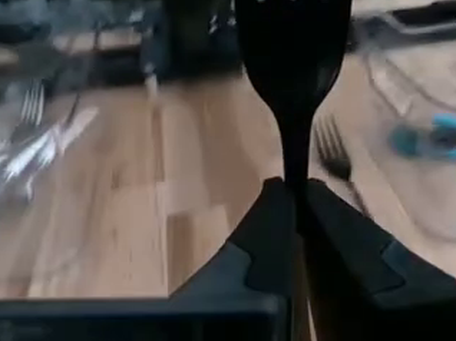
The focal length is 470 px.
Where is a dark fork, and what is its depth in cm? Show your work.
Location: (291, 30)
Edges: (238, 29), (347, 32)
Size in pixels = √((347 − 238)² + (32 − 29)²) = 109 px
Actual size ≈ 2.3 cm
Distance = focal length × actual size / size in pixels = 470 × 2.3 / 109 = 9.9 cm
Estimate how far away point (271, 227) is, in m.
0.079
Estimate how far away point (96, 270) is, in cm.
30.6
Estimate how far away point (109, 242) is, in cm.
32.5
